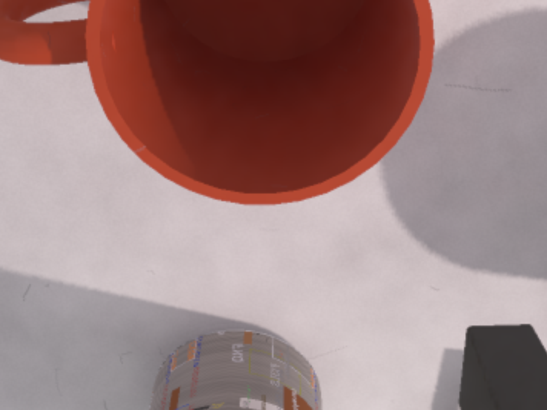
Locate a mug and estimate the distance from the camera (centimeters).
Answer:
[243,22], 27.4 centimeters

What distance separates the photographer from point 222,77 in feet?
0.857

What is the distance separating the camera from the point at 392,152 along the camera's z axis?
0.301 meters

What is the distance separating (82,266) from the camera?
0.324 metres

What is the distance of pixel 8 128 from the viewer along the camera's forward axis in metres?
0.297

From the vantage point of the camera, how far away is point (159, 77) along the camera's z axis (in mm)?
230
